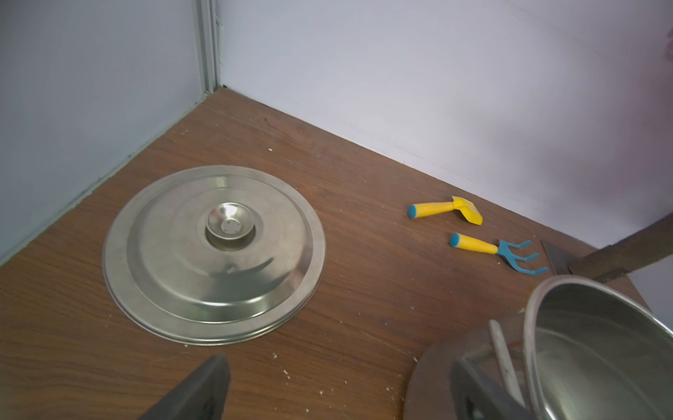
Between pixel x=74, y=24 and pixel x=211, y=72, the object deeper in the scene is pixel x=211, y=72.
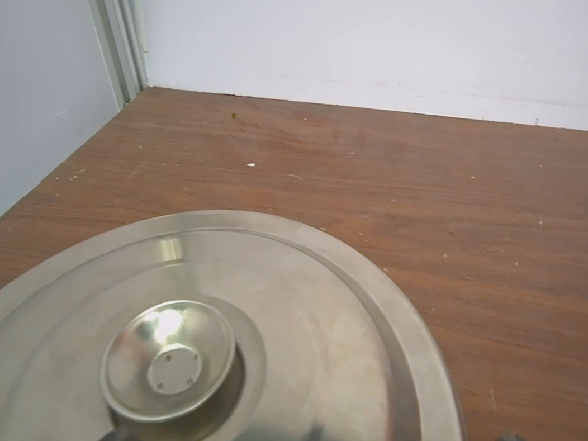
Between pixel x=321, y=112 and pixel x=576, y=188, the object deeper in the scene is pixel x=321, y=112.
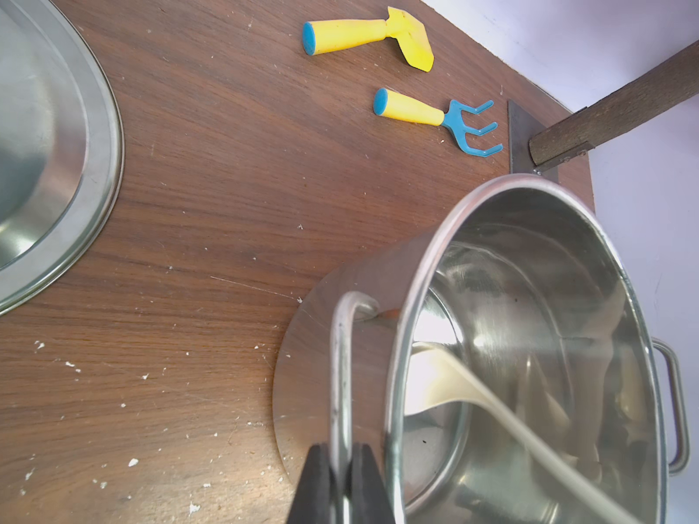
Between pixel x=71, y=412 and pixel x=122, y=50, the object deeper in the scene is pixel x=122, y=50.
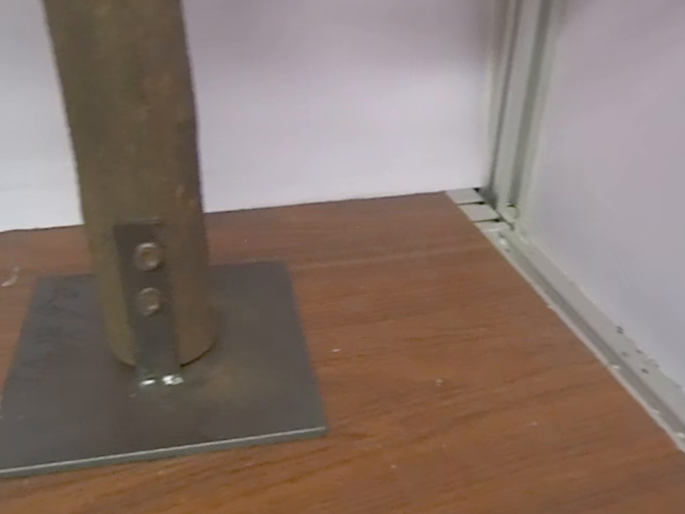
Between pixel x=449, y=494 and pixel x=406, y=240, the object deeper in the scene is pixel x=406, y=240.
